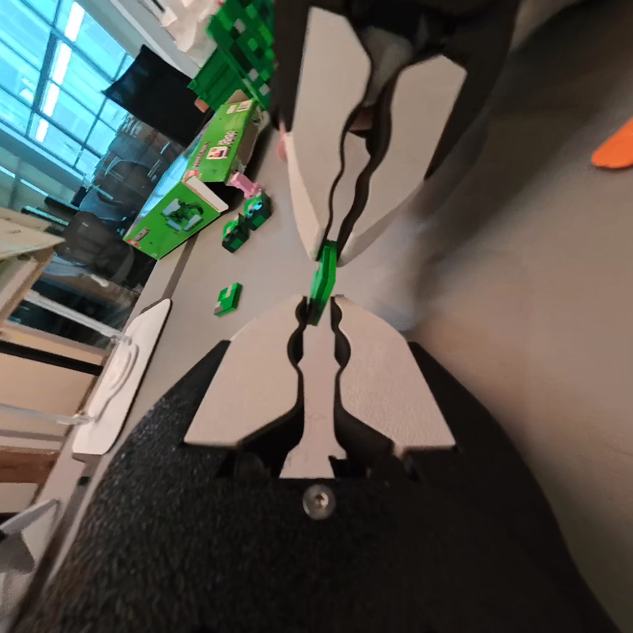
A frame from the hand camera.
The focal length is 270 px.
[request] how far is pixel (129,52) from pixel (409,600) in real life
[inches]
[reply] 198 in.
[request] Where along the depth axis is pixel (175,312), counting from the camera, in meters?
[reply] 0.39 m.
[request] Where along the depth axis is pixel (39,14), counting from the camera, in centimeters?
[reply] 316 cm.
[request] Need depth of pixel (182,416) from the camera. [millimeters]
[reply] 69 mm.
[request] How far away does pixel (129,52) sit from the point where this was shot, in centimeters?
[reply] 318 cm.
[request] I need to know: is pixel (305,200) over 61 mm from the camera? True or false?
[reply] True.
